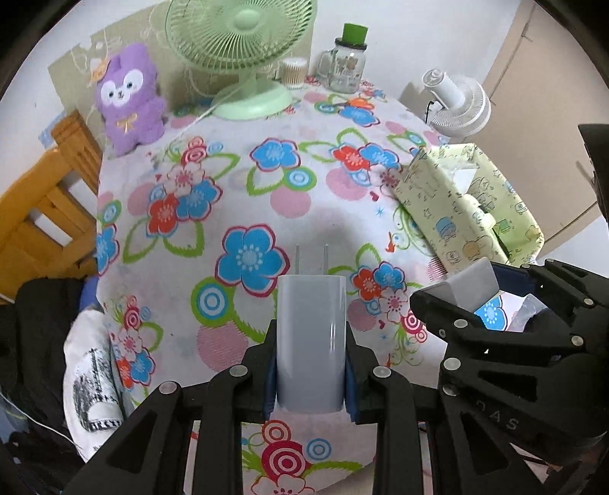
depth to the surface at <214, 241> - 28cm
lens-to-surface at <327, 433> distance - 19cm
the surface at <245, 190> range from camera - 32cm
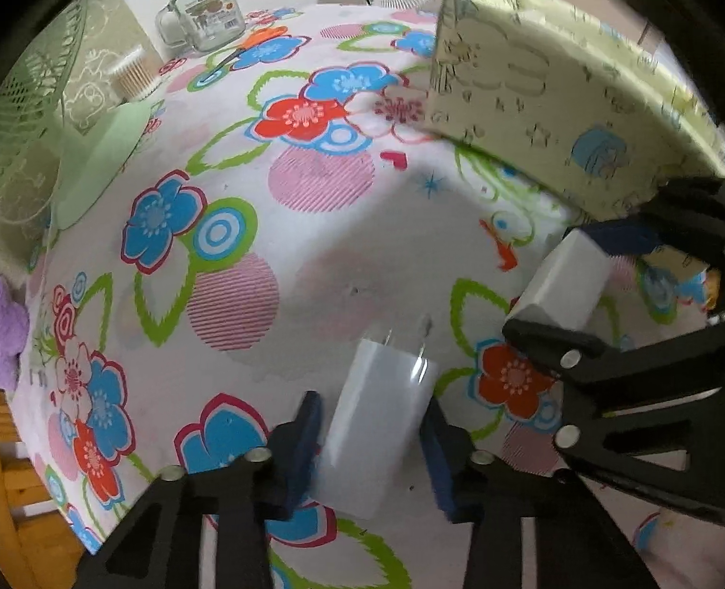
depth to the surface at <427, 129> - 17cm
lens-to-surface at <249, 337> distance - 14cm
the surface at <458, 474> range from camera - 7cm
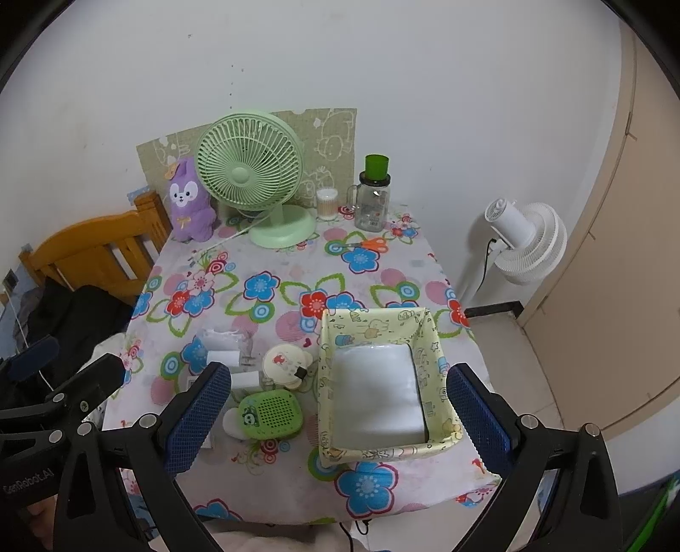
depth to the surface at <173, 173> - 53cm
lens-to-surface at <536, 327> distance - 115cm
the surface at <278, 359> range from camera - 41cm
